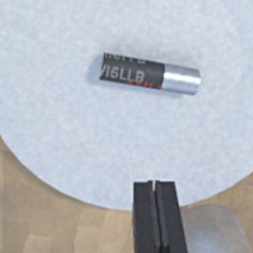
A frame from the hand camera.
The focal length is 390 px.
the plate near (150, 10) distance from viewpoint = 24 centimetres
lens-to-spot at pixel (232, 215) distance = 33 centimetres
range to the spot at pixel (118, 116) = 28 centimetres
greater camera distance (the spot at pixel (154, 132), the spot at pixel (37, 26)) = the spot at pixel (154, 132)
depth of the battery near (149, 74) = 25 centimetres
